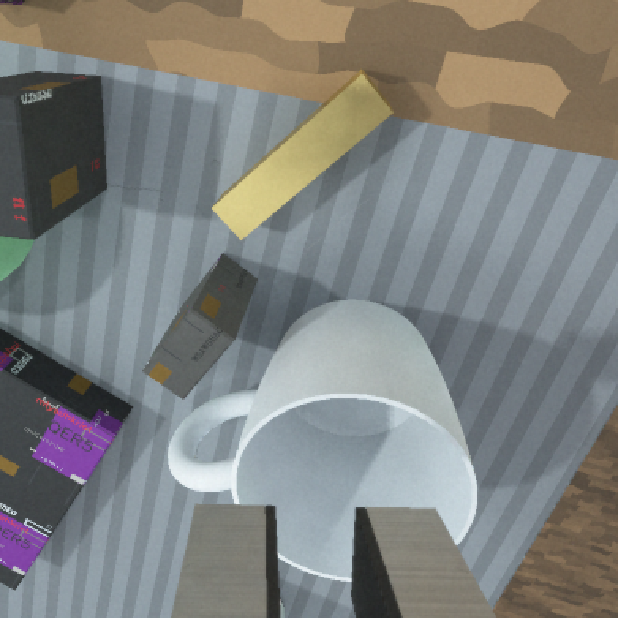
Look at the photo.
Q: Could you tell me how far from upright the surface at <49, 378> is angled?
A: roughly 0°
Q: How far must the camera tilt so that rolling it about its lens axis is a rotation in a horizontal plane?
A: roughly 26°
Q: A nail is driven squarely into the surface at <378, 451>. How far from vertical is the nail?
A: roughly 83°
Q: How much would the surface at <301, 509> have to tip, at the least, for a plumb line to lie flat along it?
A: roughly 3°
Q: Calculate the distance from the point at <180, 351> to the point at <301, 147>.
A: roughly 7.6 cm
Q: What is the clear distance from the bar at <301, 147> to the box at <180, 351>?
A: roughly 1.6 cm
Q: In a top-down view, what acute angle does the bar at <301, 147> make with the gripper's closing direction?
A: roughly 43°
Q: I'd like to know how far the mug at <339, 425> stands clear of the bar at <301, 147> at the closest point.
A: roughly 4.0 cm
